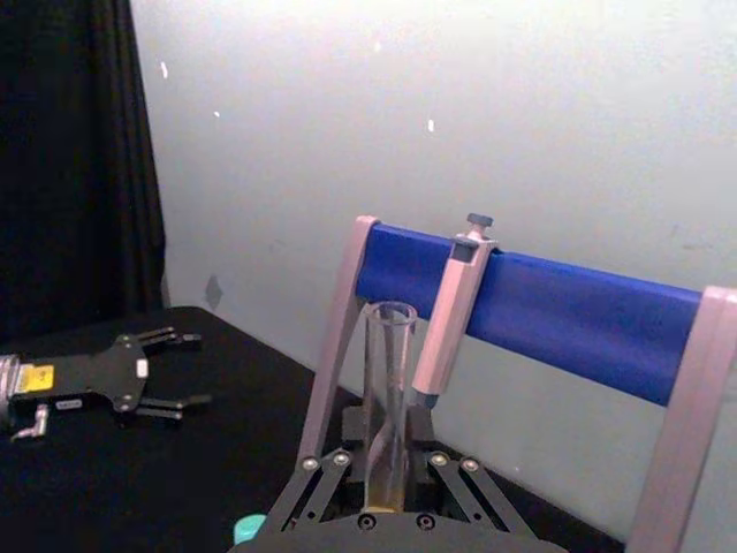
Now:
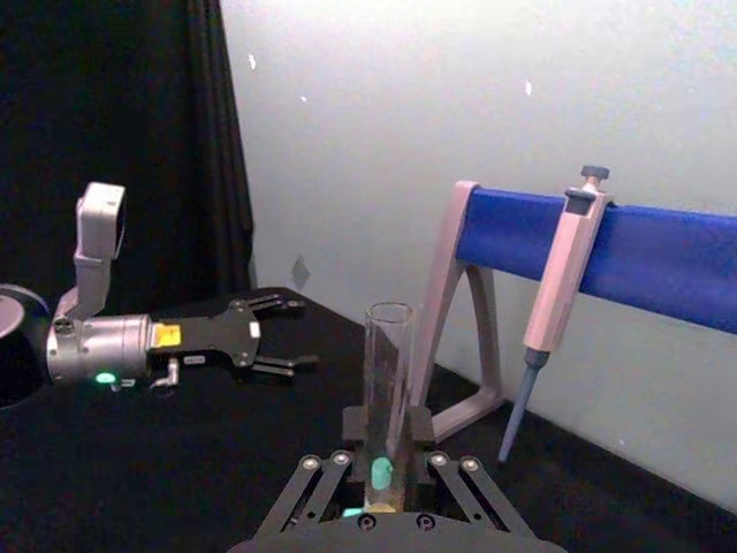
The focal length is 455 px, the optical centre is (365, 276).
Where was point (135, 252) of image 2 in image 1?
[27, 268]
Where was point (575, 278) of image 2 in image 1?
[461, 322]
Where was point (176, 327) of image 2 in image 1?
[49, 369]
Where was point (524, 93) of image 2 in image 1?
[426, 130]
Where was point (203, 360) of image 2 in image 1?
[79, 403]
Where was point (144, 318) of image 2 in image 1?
[9, 360]
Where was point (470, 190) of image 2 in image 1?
[370, 226]
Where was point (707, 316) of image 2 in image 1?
[575, 364]
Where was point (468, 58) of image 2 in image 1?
[376, 89]
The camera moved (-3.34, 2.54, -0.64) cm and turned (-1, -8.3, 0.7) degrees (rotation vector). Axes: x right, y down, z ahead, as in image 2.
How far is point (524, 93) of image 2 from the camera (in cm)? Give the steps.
In image 1: (426, 130)
Lens distortion: small
Without the rotation = (426, 130) rotated by (1, 8.3, -0.7) degrees = (494, 115)
Shift in x = 494 - 524 = -30 px
Pixels from centre = 494 - 365 = 129 px
Depth = (focal length * move right - pixels from centre * move ahead) / shift = (455 * (-3.34) - 129 * (-0.64)) / (-30) = (-1519.7 - (-82.56)) / (-30) = -1437.14 / (-30) = 47.9 cm
